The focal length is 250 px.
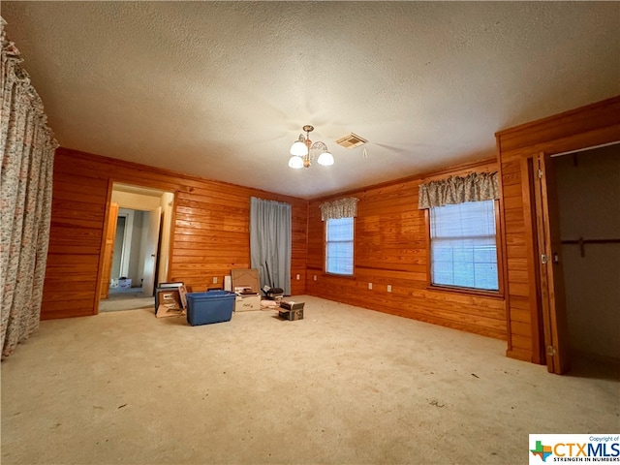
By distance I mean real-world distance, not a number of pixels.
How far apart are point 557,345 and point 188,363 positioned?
3033mm

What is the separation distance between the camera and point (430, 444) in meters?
1.27

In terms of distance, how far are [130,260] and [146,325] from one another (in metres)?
5.06

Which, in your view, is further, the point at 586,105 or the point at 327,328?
the point at 327,328

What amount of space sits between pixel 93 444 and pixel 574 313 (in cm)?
413

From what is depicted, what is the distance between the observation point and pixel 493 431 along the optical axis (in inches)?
53.7

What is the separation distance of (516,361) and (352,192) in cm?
358

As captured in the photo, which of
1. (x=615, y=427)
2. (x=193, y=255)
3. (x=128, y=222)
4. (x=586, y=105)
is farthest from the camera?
(x=128, y=222)

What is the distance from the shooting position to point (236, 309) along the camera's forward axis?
4.03m

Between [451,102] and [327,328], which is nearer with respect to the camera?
[451,102]

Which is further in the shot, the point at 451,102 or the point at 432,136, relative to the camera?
the point at 432,136

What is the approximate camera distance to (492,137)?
108 inches

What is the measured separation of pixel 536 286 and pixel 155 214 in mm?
6658

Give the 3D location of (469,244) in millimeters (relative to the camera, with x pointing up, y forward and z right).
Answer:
(-167, 3473, 2200)

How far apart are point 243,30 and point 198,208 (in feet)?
11.4

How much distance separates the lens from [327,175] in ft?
13.8

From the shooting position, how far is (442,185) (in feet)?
12.1

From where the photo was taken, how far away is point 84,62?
1.79 metres

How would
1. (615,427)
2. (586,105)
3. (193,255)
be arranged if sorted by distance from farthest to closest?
1. (193,255)
2. (586,105)
3. (615,427)

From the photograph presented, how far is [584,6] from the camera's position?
1.30 metres

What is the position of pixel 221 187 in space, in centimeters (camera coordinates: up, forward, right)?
(85, 475, -167)

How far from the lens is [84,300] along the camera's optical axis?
3.44 m

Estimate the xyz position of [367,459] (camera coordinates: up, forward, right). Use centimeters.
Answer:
(-105, 116, 27)
